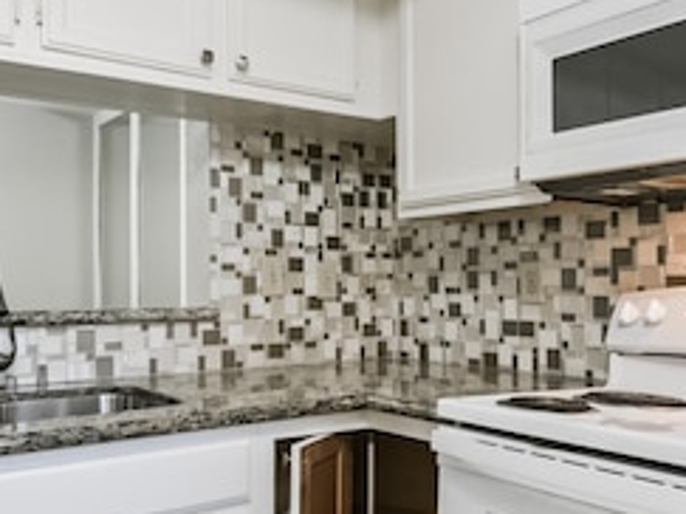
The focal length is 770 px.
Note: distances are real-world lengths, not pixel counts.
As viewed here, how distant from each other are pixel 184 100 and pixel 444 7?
73cm

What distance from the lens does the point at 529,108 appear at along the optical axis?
1.75 m

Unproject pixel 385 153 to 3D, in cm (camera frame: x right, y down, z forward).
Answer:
(14, -35, 267)

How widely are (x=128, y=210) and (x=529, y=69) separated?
3.89 ft

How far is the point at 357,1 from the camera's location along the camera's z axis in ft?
7.34

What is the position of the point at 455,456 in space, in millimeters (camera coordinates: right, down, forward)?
(214, 381, 1456)

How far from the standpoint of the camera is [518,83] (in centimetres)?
187

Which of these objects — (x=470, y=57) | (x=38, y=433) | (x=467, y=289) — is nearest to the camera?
(x=38, y=433)

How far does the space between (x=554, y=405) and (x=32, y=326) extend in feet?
4.28

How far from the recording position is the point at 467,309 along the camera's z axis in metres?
2.38

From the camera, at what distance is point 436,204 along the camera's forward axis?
2084 mm

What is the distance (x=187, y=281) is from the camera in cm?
227

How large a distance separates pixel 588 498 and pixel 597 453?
0.24 ft

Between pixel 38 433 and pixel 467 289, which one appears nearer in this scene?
pixel 38 433

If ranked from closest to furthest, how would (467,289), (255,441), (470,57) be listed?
(255,441) → (470,57) → (467,289)

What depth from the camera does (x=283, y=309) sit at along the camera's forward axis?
7.92 ft

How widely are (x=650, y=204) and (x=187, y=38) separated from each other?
47.4 inches

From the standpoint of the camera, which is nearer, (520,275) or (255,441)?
(255,441)

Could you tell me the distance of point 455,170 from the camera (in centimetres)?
202

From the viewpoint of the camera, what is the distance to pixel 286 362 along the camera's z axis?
2413mm

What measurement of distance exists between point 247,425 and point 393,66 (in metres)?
1.15

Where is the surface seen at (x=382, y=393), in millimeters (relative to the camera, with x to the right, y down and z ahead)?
(91, 321, 1782)

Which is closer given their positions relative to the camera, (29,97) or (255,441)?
(255,441)
